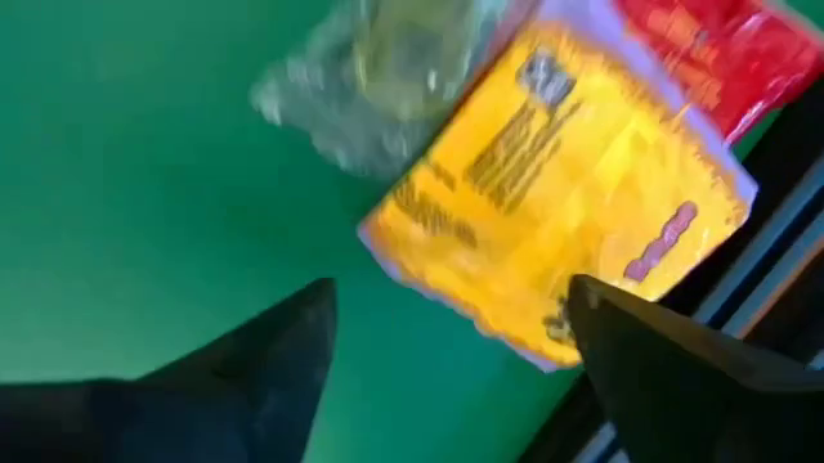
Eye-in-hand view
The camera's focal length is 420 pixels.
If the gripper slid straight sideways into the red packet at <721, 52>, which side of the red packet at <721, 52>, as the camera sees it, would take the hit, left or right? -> Left.
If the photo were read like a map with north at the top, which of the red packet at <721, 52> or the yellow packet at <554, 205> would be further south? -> The yellow packet.
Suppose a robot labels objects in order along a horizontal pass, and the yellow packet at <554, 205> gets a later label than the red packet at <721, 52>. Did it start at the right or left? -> Right.
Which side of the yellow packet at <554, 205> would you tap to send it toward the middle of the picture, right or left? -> Right.
